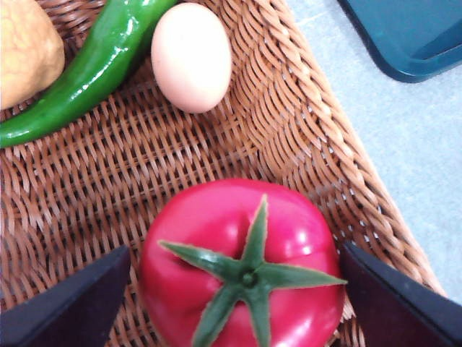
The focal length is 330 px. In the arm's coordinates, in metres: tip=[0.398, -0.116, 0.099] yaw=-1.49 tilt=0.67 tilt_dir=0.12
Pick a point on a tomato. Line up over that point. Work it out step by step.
Tomato: at (242, 268)
Spot straight below the gripper: (239, 252)
Error right in the picture ≈ 0.002 m
Error up in the picture ≈ -0.006 m
Picture right, in the arm's axes = (cos(yaw), sin(yaw)) = (cos(-1.49), sin(-1.49)) = (0.081, -0.997)
Picture up, in the arm's axes = (-sin(yaw), cos(yaw)) = (0.997, 0.081)
Move = error right · picture right + error up · picture up = 0.002 · (0.081, -0.997) + (-0.006) · (0.997, 0.081) = (-0.006, -0.002) m
Target = tip + move = (0.398, -0.116) + (-0.006, -0.002) = (0.392, -0.118) m
Distance to move = √((-0.006)² + (-0.002)²) = 0.006 m
Lined up to begin with (within 0.02 m)? 0.006 < 0.02, so yes
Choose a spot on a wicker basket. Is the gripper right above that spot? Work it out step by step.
Wicker basket: at (317, 166)
Spot straight below the gripper: (239, 252)
Error right in the picture ≈ 0.036 m
Error up in the picture ≈ 0.041 m
Picture right, in the arm's axes = (cos(yaw), sin(yaw)) = (cos(-1.49), sin(-1.49)) = (0.081, -0.997)
Picture up, in the arm's axes = (-sin(yaw), cos(yaw)) = (0.997, 0.081)
Move = error right · picture right + error up · picture up = 0.036 · (0.081, -0.997) + 0.041 · (0.997, 0.081) = (0.044, -0.033) m
Target = tip + move = (0.398, -0.116) + (0.044, -0.033) = (0.442, -0.149) m
Distance to move = √(0.044² + (-0.033)²) = 0.055 m
Lined up (within 0.02 m)? 0.055 ≥ 0.02, so no
